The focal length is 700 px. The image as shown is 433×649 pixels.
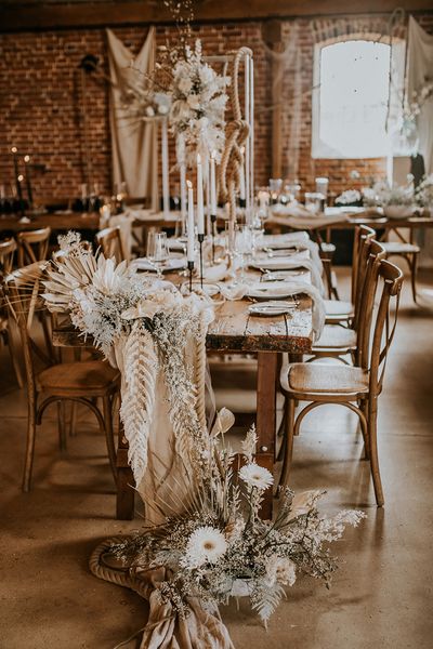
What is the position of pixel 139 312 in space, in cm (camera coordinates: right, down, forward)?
(-24, -4, 214)

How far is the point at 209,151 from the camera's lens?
4.23 m

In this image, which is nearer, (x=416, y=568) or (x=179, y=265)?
(x=416, y=568)

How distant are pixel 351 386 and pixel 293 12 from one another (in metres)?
6.44

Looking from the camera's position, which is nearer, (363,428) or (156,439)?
(156,439)

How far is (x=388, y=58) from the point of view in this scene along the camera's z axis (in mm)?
8133

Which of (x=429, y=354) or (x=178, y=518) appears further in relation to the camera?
(x=429, y=354)

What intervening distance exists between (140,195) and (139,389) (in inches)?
265

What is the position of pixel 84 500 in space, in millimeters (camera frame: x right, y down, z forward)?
(-529, 708, 2801)

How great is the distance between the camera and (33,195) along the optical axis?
9.00 metres

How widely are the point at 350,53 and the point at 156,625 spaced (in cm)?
765

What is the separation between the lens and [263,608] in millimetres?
1976

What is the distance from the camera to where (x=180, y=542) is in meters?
2.12

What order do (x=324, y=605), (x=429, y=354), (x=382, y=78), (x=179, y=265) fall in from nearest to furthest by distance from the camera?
(x=324, y=605) → (x=179, y=265) → (x=429, y=354) → (x=382, y=78)

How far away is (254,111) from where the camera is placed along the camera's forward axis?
27.1 feet

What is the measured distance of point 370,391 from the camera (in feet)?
8.80

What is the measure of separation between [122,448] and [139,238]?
4.96 metres

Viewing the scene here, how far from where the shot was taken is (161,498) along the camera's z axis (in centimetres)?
231

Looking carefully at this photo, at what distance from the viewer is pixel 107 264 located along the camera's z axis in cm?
223

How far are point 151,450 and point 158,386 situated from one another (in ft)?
0.72

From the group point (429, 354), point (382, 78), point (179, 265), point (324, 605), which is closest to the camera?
point (324, 605)

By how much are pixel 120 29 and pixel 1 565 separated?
7.39 meters

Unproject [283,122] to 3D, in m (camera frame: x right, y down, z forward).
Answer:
(0.79, -2.40, 8.28)
